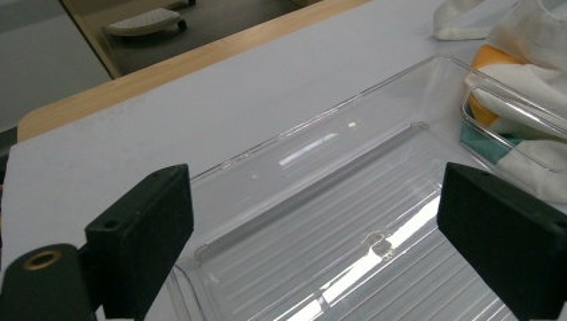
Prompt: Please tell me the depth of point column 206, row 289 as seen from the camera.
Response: 21.5 cm

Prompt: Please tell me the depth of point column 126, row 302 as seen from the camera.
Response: 6.4 cm

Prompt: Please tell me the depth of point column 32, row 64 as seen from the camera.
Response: 111.8 cm

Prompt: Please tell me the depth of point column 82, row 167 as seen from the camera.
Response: 30.6 cm

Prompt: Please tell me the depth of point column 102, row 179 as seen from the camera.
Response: 29.2 cm

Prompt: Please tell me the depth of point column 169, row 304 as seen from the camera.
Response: 21.1 cm

